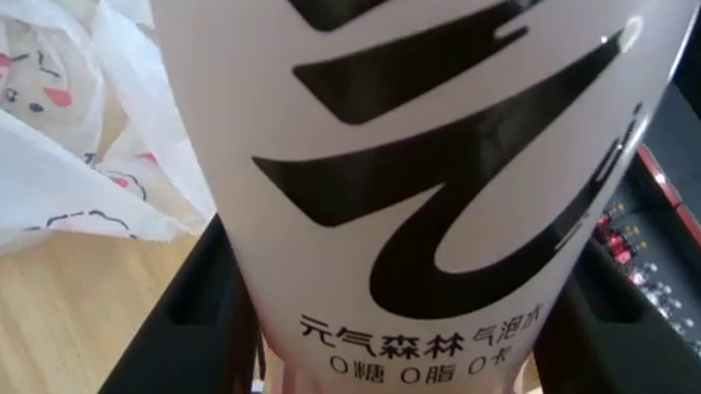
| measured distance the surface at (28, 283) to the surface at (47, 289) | 0.9 cm |
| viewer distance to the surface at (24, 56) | 26.8 cm |
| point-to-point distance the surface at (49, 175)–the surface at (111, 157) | 7.8 cm |
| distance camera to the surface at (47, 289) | 21.7 cm |
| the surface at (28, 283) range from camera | 21.1 cm |
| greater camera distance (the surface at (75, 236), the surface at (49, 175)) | the surface at (75, 236) |
